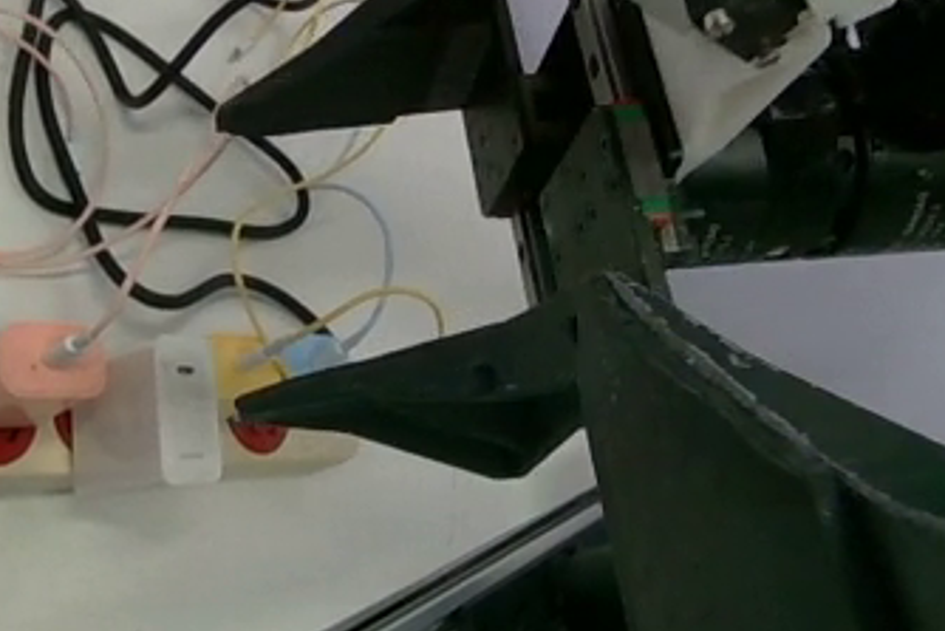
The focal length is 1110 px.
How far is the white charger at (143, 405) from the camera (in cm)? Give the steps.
Actual size ≈ 4.9 cm
Endpoints: (139, 351), (149, 486)
Size in pixels = √((149 − 139)² + (486 − 351)²) = 135 px
Depth = focal length × actual size / size in pixels = 1110 × 4.9 / 135 = 40.3 cm
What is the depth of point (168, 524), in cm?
48.9
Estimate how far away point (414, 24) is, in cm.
30.6
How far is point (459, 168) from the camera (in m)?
0.79
